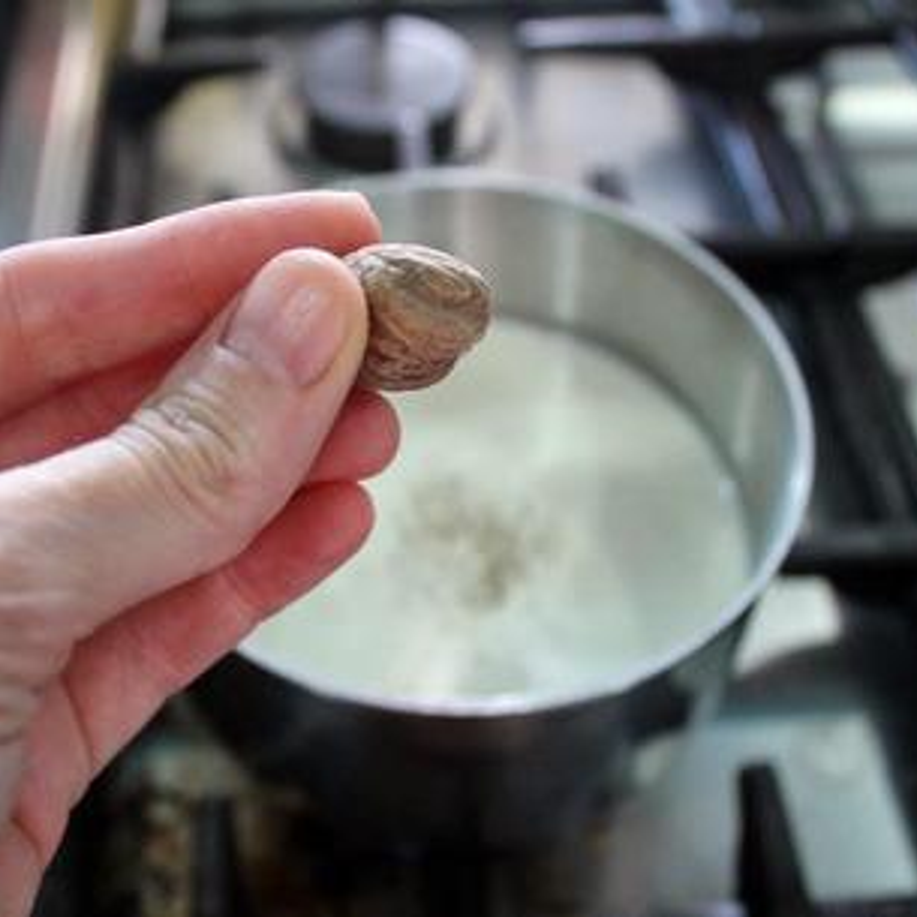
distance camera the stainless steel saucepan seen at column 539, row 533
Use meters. The depth is 0.58 m.
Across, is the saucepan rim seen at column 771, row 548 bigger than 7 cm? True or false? true
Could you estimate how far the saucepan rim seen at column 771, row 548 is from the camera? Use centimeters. Roughly 49 cm from the viewpoint.
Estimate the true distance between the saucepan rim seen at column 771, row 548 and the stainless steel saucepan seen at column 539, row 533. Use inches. I'd say 4 in.
